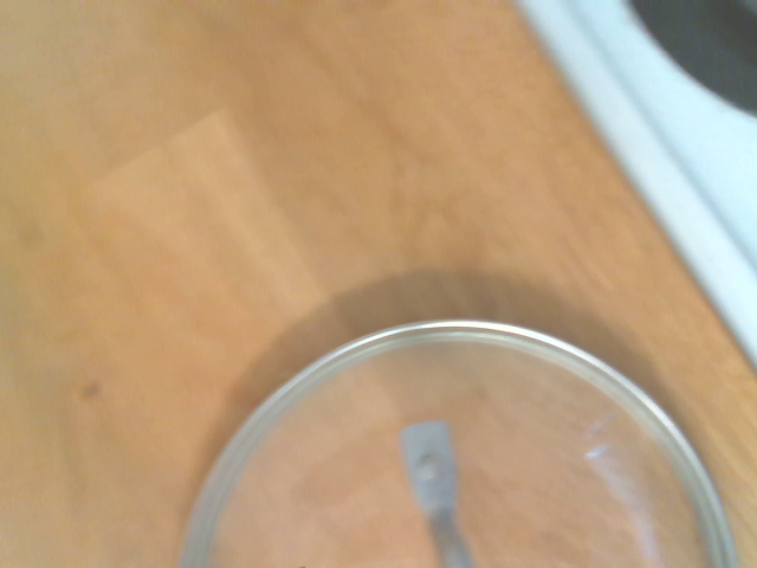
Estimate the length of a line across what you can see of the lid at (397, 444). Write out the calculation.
Physical span ~ 13.4 cm
Opposite edges: (230, 444), (687, 444)
Span in pixels = 687 - 230 = 457 px
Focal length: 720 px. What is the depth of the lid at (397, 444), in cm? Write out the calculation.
Distance from the camera = focal length * physical span / span in pixels = 720 * 13.4 / 457 = 21.1 cm
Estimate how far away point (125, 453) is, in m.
0.220
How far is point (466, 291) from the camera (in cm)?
22.4
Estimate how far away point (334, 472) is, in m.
0.217
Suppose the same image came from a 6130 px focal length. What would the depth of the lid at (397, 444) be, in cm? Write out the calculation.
Distance from the camera = focal length * physical span / span in pixels = 6130 * 13.4 / 457 = 179.7 cm
